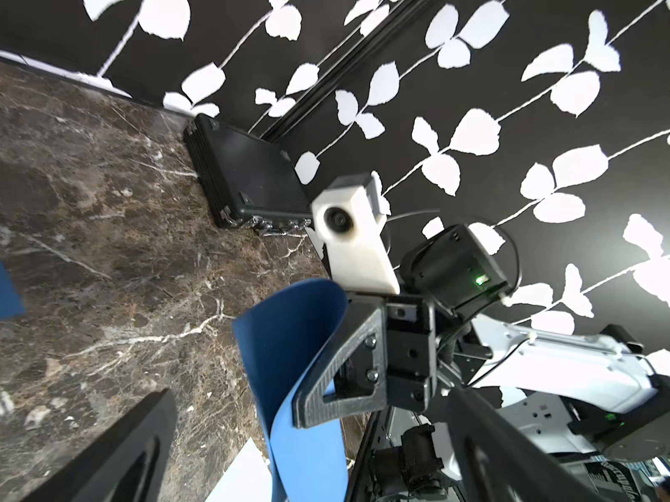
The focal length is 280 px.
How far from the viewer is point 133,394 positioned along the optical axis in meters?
0.276

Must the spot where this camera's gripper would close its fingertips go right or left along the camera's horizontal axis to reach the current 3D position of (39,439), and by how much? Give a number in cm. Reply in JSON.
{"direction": "left", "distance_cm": 22.8}

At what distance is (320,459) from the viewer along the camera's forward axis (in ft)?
0.520

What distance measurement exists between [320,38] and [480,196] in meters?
0.508

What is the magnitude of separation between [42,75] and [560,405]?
778 mm

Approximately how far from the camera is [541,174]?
657 mm

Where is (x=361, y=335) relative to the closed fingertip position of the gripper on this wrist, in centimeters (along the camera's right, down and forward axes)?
(2.2, -0.4, 6.5)

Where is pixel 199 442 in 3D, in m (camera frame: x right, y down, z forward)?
(-0.154, 0.203, 0.311)

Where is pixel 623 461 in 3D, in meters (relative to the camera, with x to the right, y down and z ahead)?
(0.296, 0.204, 0.323)

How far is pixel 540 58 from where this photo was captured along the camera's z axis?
62.4 cm

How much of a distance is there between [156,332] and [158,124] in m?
0.358

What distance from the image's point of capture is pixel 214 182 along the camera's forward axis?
1.597ft

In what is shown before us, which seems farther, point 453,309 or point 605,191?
point 605,191

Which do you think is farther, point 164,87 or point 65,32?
point 164,87

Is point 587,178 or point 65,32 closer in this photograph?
point 65,32

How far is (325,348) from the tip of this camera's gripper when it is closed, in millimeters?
52

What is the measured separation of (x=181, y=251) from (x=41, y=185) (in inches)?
6.61

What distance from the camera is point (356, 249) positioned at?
0.615ft

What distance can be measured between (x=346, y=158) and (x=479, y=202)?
14.05 inches

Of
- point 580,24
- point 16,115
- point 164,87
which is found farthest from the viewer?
point 580,24

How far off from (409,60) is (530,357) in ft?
2.250

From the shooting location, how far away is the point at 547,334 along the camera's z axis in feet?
1.027

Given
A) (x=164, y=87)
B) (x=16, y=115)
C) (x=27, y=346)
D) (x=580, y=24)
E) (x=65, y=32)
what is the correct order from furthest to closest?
(x=580, y=24), (x=164, y=87), (x=65, y=32), (x=16, y=115), (x=27, y=346)

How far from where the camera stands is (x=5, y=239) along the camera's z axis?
0.239 metres

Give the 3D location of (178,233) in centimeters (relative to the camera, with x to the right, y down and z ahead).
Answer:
(-24.0, -2.5, 41.1)

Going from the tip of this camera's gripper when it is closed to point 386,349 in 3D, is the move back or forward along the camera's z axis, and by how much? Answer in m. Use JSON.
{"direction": "forward", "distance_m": 0.088}

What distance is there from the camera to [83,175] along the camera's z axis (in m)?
0.326
